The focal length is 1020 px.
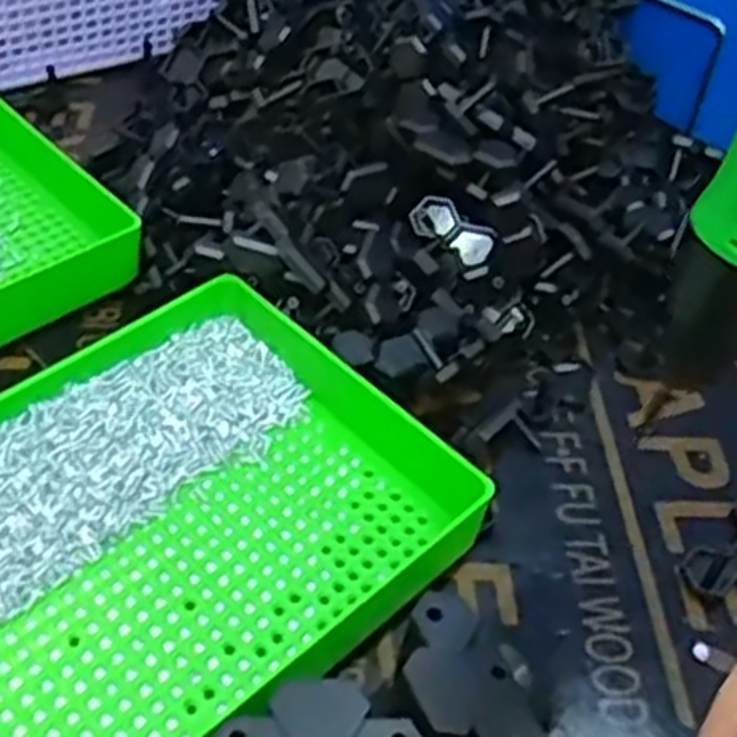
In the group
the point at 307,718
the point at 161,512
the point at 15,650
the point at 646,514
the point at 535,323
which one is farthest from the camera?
the point at 535,323

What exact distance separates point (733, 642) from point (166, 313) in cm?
24.6

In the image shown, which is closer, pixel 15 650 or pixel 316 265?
pixel 15 650

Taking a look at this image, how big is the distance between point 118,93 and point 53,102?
0.04 metres

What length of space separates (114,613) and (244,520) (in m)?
0.06

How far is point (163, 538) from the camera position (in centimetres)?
36.2

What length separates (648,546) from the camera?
394 millimetres

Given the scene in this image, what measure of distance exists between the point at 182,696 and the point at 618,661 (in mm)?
148

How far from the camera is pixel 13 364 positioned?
0.43 meters

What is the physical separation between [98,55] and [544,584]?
0.39m

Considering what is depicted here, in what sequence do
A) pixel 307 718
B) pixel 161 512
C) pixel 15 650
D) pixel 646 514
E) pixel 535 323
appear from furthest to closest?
pixel 535 323 → pixel 646 514 → pixel 161 512 → pixel 15 650 → pixel 307 718

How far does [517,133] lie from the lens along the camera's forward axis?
0.44 meters

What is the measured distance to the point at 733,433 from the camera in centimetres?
43.6

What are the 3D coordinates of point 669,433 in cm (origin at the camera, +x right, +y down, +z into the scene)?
(12.7, 2.7, 43.4)

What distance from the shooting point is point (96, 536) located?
0.36 metres

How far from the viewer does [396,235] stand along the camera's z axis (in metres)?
0.43

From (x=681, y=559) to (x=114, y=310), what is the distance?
0.26 m

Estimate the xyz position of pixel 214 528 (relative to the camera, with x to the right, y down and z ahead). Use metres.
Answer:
(-0.055, 0.057, 0.367)

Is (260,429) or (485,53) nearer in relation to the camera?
(260,429)

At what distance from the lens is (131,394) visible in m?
0.39

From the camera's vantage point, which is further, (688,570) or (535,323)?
(535,323)

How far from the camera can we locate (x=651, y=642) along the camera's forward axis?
0.37 metres

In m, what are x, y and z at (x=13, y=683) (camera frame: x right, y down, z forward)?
(-0.110, 0.097, 0.323)
